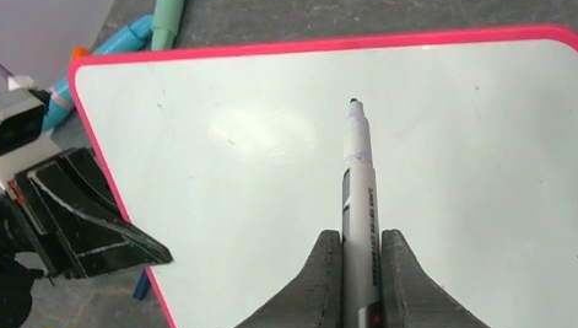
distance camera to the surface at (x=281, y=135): 318 mm
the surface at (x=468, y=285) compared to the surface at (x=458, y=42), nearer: the surface at (x=458, y=42)
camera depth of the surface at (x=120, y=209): 447 mm
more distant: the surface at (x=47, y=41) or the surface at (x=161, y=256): the surface at (x=47, y=41)
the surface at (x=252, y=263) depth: 389 mm
